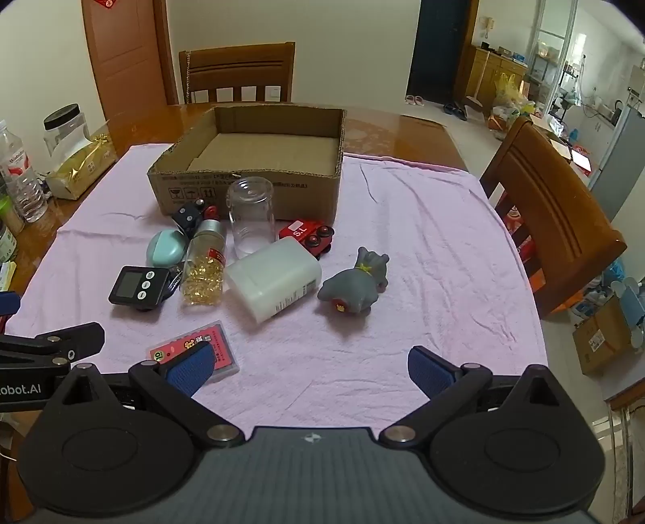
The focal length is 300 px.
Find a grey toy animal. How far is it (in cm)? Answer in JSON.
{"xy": [357, 284], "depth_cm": 28.6}
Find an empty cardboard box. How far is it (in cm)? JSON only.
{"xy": [296, 193], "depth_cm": 34.5}
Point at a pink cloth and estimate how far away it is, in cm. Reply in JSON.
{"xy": [423, 250], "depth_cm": 36.6}
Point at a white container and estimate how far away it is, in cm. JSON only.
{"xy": [274, 278], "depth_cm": 28.3}
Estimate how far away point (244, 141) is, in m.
0.504
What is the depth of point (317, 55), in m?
1.662
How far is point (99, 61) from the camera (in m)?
1.073
